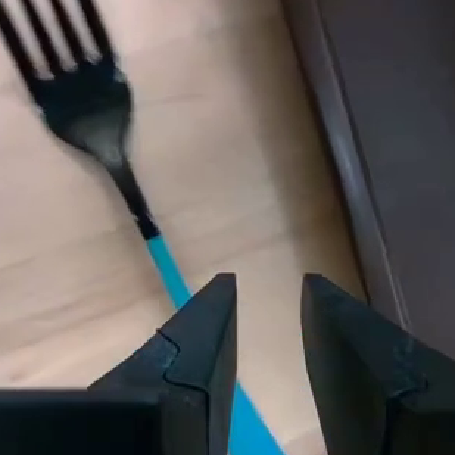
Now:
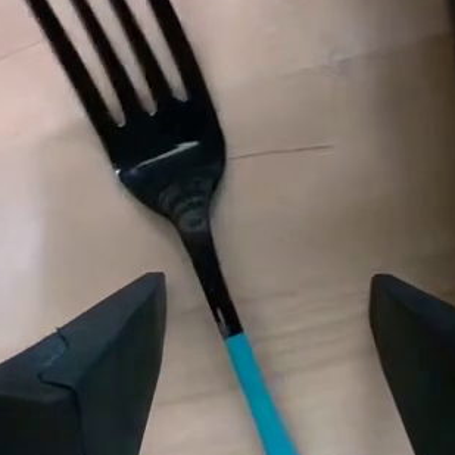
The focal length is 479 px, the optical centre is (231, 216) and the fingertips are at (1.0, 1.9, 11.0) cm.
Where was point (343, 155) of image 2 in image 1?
[215, 100]
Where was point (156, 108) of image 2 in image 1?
[76, 66]
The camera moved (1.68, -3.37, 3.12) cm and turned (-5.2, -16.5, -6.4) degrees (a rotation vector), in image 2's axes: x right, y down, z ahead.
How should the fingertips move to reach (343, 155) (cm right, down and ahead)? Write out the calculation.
Same point in image 1: (215, 100)
Lens distortion: small
Without the rotation = (215, 100) rotated by (5.2, 16.5, 6.4) degrees = (374, 54)
Shift in y = 54 − 155 = -101 px
Pixels from centre = 54 − 216 = -162 px
Depth = (focal length × move down − pixels from centre × move ahead) / shift = (479 × (-3.37) − (-162) × 3.12) / (-101) = (-1614.23 − (-505.44)) / (-101) = -1108.79 / (-101) = 11.0 cm
Right of the camera = (x − centre x) × depth / focal length = (343 − 231) × 11.0 / 479 = 2.6 cm
Down from the camera = (y − centre y) × depth / focal length = (155 − 216) × 11.0 / 479 = -1.4 cm
Offset = (right, down, depth) − fingertips = (2.6, -1.4, 11.0) − (1.0, 1.9, 11.0) = (1.6, -3.3, 0.0) cm
Would the fingertips close on that exact spot? no
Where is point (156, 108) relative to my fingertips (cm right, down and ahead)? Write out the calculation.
Same point in image 1: (76, 66)
Lens distortion: small
Without the rotation = (76, 66) rotated by (5.2, 16.5, 6.4) degrees = (236, 16)
Shift in y = 16 − 108 = -92 px
Pixels from centre = 16 − 216 = -200 px
Depth = (focal length × move down − pixels from centre × move ahead) / shift = (479 × (-3.37) − (-200) × 3.12) / (-92) = (-1614.23 − (-624)) / (-92) = -990.23 / (-92) = 10.8 cm
Right of the camera = (x − centre x) × depth / focal length = (156 − 231) × 10.8 / 479 = -1.7 cm
Down from the camera = (y − centre y) × depth / focal length = (108 − 216) × 10.8 / 479 = -2.4 cm
Offset = (right, down, depth) − fingertips = (-1.7, -2.4, 10.8) − (1.0, 1.9, 11.0) = (-2.7, -4.3, -0.2) cm
Would the fingertips close on that exact spot? no
